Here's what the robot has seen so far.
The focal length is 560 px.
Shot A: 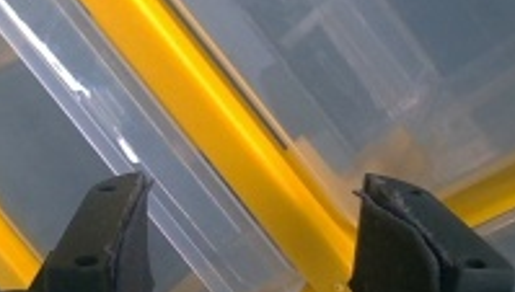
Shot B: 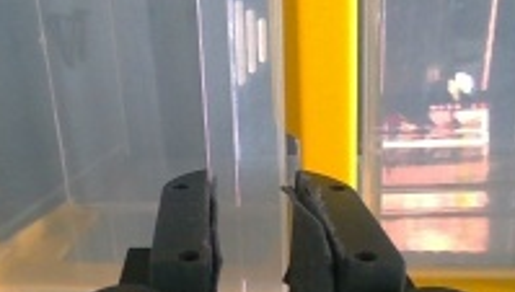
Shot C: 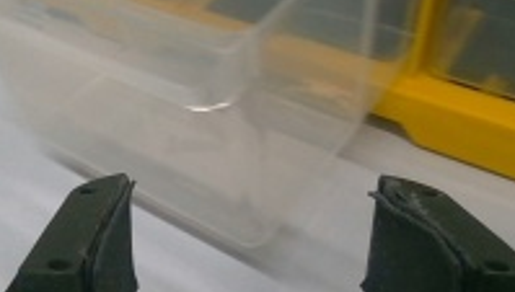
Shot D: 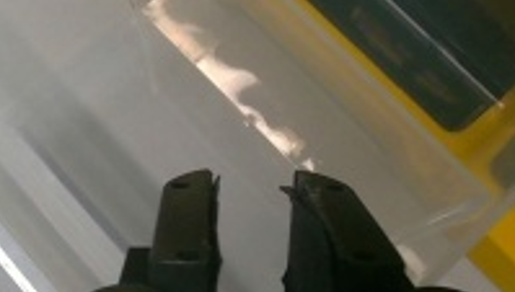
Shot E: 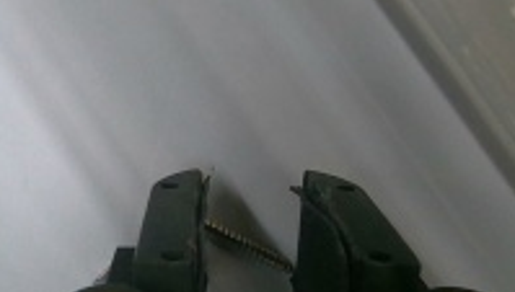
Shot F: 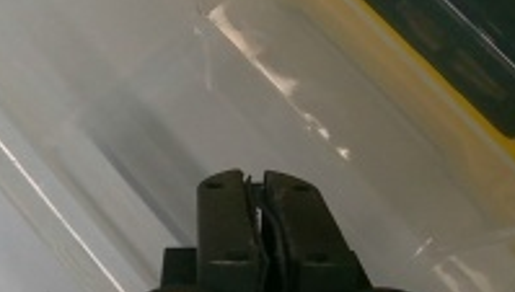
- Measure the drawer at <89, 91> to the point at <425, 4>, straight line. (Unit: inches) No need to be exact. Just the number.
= 5
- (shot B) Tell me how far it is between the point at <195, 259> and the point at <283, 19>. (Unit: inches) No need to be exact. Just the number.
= 2
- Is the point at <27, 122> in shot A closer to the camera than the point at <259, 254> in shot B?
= nope
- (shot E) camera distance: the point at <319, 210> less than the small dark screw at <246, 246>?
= yep
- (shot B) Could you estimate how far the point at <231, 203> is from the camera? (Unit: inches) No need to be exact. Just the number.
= 4
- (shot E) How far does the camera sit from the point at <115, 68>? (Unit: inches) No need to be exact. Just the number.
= 4
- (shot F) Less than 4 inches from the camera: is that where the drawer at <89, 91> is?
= nope
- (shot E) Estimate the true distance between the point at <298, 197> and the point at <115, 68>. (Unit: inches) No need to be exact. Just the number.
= 2
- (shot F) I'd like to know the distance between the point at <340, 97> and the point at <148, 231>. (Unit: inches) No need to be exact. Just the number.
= 4
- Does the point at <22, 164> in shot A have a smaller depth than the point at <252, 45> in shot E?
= nope
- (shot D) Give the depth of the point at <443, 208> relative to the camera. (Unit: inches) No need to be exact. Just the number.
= 8
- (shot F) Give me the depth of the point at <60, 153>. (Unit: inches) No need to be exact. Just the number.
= 8
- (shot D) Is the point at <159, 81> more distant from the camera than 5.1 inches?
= yep
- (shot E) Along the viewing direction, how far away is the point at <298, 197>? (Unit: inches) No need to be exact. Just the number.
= 4
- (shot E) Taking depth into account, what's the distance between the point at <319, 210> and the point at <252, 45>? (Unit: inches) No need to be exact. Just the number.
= 2
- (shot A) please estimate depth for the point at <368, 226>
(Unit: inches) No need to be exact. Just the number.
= 4
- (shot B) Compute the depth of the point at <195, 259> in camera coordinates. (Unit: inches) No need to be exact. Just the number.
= 3
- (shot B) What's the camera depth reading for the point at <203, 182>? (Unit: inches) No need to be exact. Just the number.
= 4
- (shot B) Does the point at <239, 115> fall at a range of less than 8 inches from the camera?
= yep
